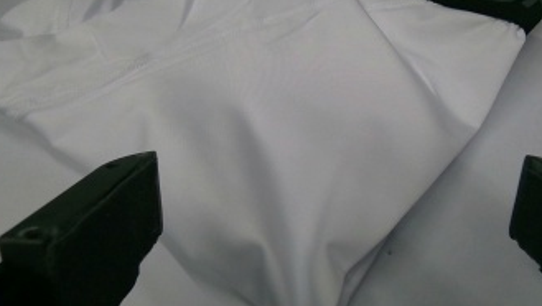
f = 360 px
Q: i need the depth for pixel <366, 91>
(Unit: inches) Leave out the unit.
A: 6.0
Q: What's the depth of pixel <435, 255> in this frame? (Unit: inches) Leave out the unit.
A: 4.7
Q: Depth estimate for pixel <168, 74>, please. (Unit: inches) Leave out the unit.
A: 7.1
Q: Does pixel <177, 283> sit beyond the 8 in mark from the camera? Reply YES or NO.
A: NO.
